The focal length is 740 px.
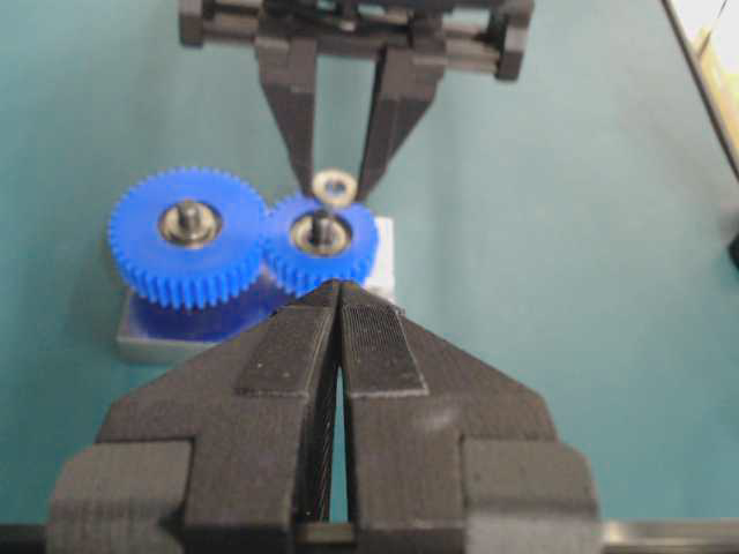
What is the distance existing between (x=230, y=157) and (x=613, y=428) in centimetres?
30.3

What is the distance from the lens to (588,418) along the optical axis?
1.343ft

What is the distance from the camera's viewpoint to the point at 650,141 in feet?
1.841

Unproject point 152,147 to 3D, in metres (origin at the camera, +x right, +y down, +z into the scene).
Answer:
(-0.141, -0.087, 0.510)

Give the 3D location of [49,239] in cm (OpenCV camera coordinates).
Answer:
(-19.0, -2.0, 45.3)

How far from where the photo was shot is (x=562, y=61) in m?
0.616

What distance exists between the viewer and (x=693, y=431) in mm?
410

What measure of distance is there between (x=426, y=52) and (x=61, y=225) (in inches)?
10.66

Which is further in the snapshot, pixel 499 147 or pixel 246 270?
pixel 499 147

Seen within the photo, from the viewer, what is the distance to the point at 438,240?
18.92 inches

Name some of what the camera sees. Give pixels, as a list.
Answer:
- light strip [722, 35]

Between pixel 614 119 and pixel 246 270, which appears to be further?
pixel 614 119

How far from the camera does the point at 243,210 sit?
15.74 inches

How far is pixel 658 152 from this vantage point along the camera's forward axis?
1.818 ft

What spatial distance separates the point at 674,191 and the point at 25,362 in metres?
0.444

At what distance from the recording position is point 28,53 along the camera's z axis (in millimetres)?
561

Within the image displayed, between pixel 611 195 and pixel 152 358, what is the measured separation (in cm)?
33.2
